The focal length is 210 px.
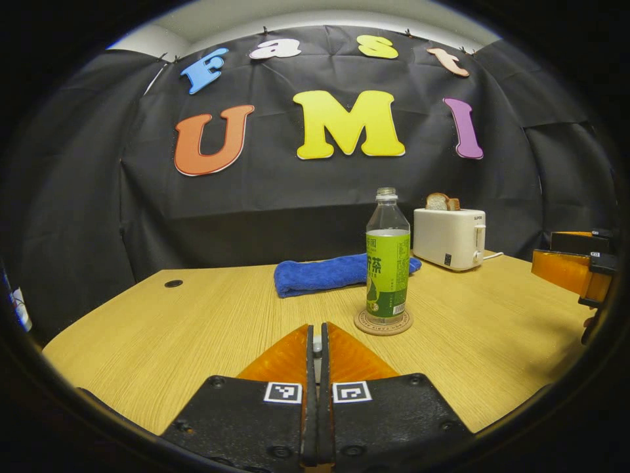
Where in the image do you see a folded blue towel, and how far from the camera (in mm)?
[341,272], 433 mm

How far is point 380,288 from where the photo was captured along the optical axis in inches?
9.75

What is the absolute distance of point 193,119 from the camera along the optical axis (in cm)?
56.4

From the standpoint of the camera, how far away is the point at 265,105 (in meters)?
0.57

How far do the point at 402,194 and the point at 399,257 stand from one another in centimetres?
44.7

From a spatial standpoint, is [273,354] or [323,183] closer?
[273,354]

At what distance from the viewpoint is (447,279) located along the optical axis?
385mm

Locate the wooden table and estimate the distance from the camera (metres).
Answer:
(190,328), 0.260 metres

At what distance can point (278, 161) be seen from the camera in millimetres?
598

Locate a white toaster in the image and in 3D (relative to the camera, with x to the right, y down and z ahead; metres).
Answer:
[449, 230], at (0.308, -0.019, 0.410)

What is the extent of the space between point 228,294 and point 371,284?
0.31 m

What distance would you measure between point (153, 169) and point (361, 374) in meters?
0.84

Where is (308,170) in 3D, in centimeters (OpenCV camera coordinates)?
(-1.9, -22.5, 60.3)

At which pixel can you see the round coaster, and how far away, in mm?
(382, 323), 258 mm

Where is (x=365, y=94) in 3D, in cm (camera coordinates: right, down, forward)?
(17.5, -56.4, 56.2)

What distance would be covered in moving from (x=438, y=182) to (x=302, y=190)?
45.9 centimetres

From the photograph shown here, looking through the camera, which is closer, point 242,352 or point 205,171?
point 242,352

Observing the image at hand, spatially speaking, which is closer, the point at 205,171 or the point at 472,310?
the point at 472,310

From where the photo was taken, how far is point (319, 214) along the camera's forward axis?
24.13 inches

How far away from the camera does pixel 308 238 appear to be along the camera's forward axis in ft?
2.06

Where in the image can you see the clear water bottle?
[388, 269]

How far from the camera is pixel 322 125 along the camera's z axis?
1.917 ft
